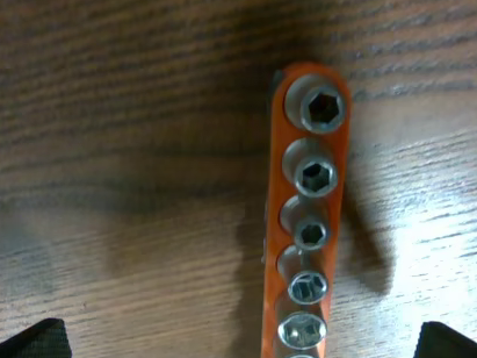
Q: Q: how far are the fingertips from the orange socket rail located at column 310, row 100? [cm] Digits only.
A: 6.0
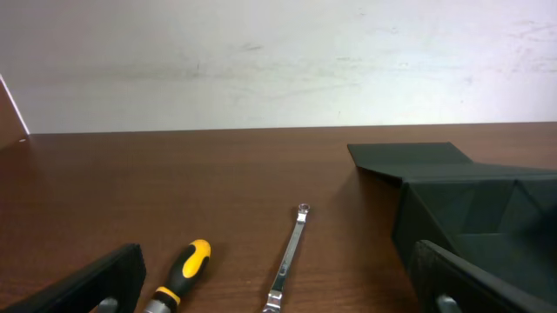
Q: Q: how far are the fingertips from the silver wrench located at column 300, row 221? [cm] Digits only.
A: 26.4
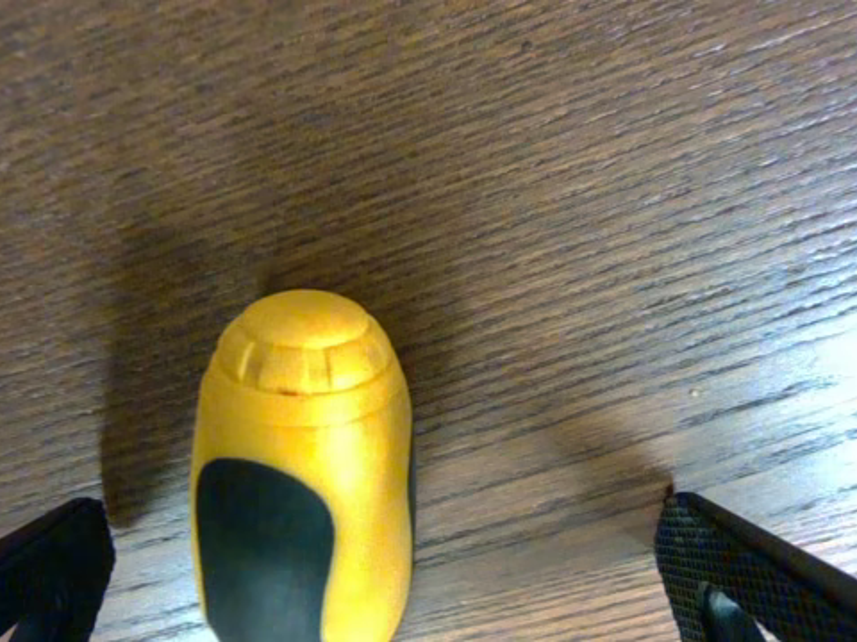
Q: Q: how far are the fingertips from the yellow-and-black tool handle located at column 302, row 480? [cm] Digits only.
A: 3.6
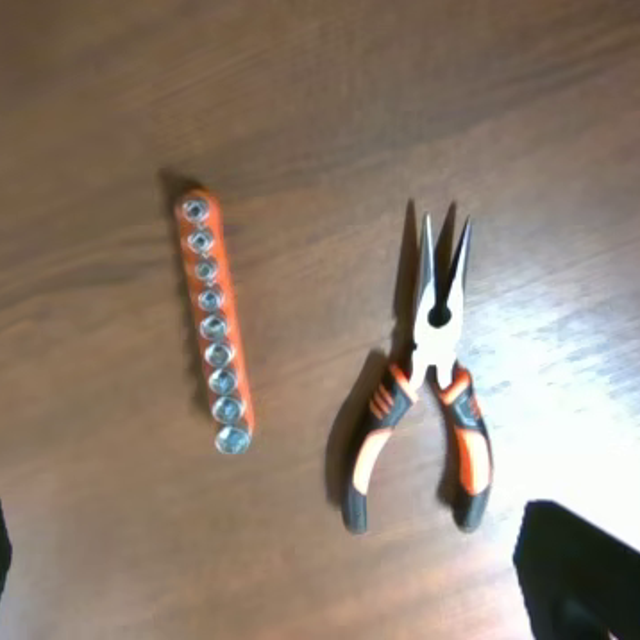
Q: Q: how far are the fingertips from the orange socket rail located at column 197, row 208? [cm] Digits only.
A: 17.8
